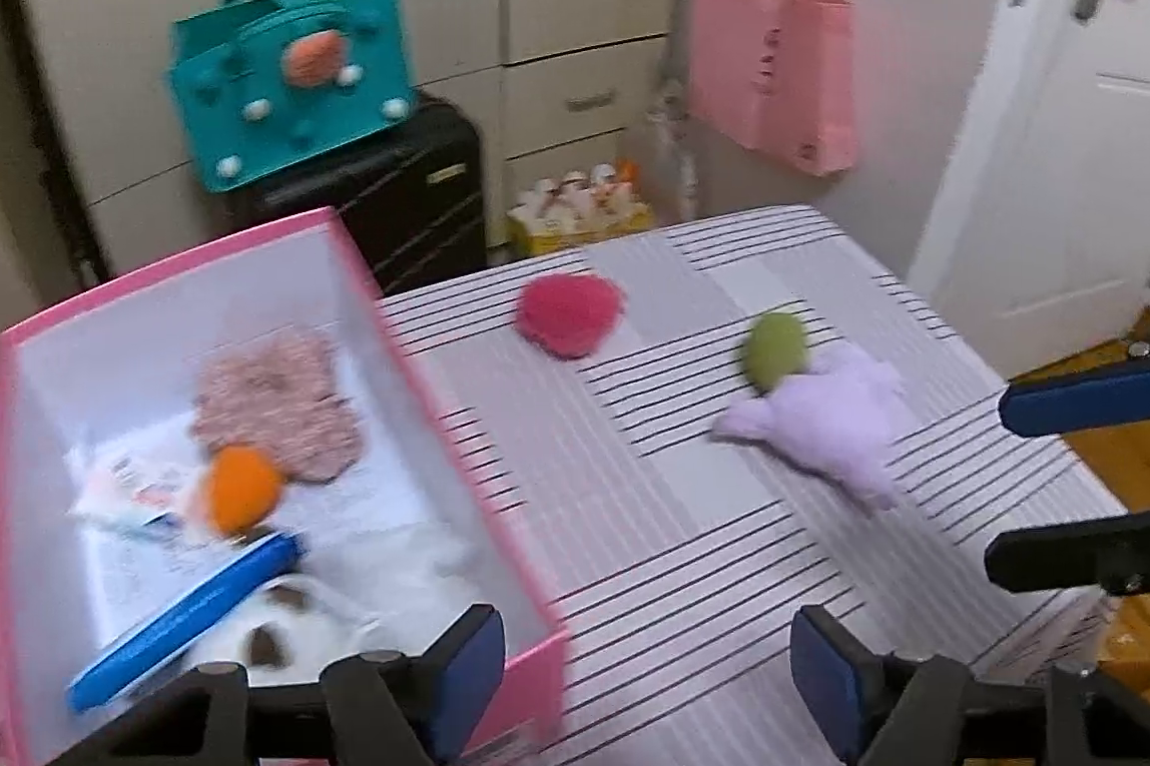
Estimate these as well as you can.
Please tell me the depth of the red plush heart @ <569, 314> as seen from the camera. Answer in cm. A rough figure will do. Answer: 45 cm
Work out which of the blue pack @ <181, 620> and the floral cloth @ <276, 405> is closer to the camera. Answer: The blue pack
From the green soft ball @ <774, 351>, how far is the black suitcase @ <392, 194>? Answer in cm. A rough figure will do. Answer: 68 cm
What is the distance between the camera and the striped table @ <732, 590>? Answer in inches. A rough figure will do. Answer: 15 in
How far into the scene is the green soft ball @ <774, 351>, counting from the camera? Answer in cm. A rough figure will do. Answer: 45 cm
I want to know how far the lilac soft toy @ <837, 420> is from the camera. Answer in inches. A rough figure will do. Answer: 16 in
